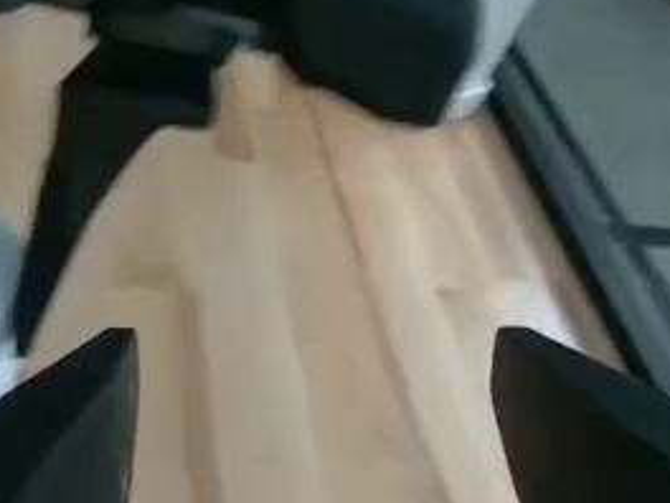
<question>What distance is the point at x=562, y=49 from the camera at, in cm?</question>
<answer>Depth: 267.9 centimetres.</answer>
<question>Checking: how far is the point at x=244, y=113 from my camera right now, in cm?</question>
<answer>The depth is 50.0 centimetres.</answer>
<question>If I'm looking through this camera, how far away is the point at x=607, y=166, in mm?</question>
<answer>The depth is 2290 millimetres.</answer>
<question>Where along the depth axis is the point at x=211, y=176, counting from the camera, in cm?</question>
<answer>Around 45.0 centimetres.</answer>
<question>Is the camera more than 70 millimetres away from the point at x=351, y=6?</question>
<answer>Yes</answer>
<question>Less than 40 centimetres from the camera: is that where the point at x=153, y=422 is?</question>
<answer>Yes</answer>
